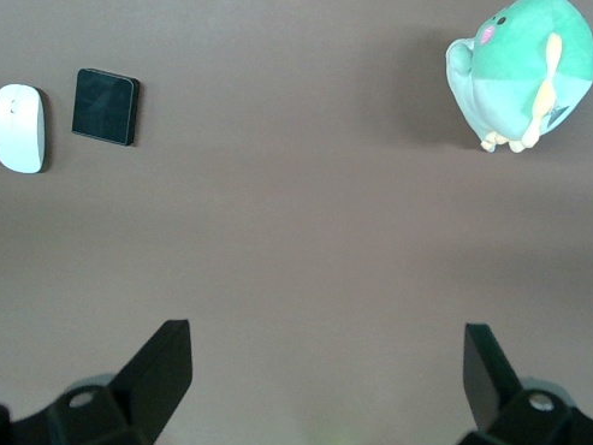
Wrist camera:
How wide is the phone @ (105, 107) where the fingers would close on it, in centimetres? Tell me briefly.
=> I'd say 7.8 cm.
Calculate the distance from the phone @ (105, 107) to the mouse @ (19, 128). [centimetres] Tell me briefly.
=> I get 11.3 cm.
